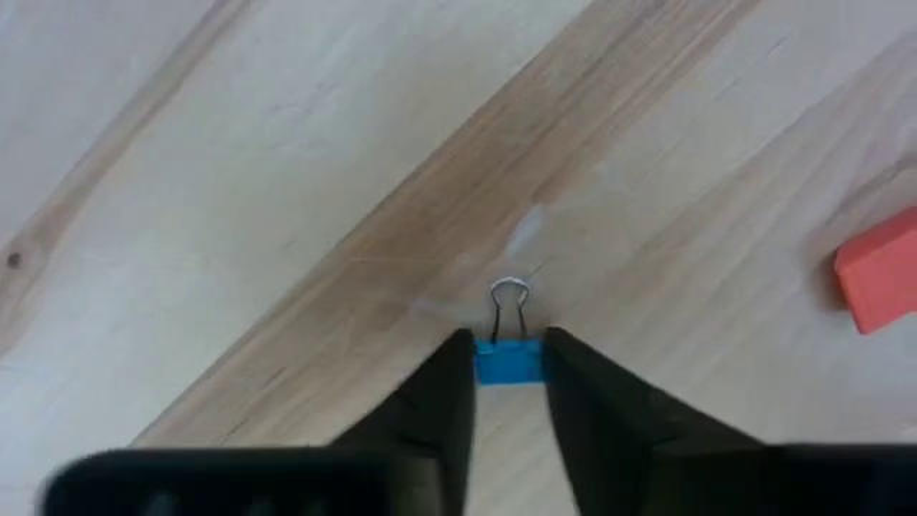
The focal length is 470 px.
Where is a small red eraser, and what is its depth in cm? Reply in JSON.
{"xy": [877, 257], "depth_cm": 10.1}
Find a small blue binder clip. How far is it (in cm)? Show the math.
Pixel: (507, 357)
Edges: (504, 278), (509, 383)
Size in the image = sqrt((509 - 504)**2 + (383 - 278)**2) = 105 px
True size ~ 2.4 cm
Depth = focal length * true size / size in the image = 470 * 2.4 / 105 = 10.7 cm
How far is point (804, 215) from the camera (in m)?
0.10
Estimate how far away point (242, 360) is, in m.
0.10
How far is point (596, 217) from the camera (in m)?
0.10
